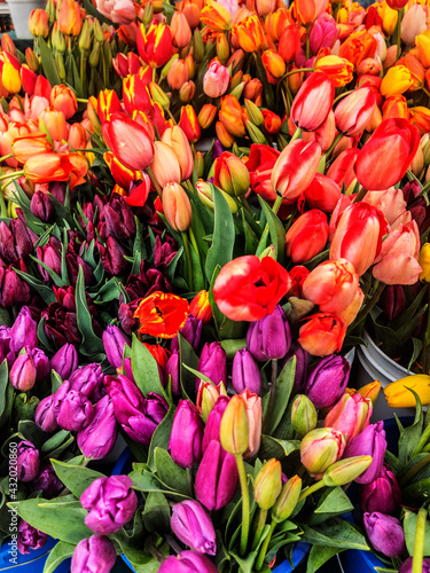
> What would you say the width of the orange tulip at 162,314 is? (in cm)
Approximately 5.2 cm.
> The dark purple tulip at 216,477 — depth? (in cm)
About 48.1 cm.
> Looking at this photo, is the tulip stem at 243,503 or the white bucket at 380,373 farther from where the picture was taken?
The white bucket.
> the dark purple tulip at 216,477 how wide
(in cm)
Probably around 3.1 cm.
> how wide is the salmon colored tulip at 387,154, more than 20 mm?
yes
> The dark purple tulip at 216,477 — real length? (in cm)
Roughly 5.2 cm at its longest.
